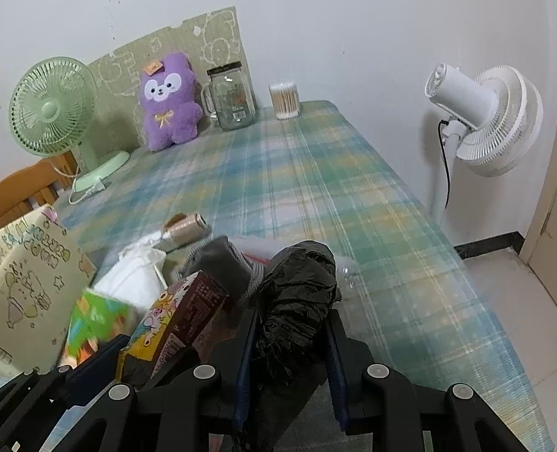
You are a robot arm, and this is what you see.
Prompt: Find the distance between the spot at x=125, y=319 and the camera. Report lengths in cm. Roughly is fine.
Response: Approximately 16cm.

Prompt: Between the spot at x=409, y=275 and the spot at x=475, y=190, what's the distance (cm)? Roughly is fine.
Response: That's roughly 90cm.

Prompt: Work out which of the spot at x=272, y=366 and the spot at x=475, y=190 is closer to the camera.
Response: The spot at x=272, y=366, I think.

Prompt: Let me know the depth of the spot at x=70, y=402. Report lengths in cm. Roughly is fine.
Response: It's roughly 9cm from the lens.

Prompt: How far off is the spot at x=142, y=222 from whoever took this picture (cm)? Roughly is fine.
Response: It's 34cm away.

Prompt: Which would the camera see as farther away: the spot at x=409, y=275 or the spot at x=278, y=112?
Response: Looks like the spot at x=278, y=112.

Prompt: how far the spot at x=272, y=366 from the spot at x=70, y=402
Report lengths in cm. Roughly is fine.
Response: Straight line: 10cm.

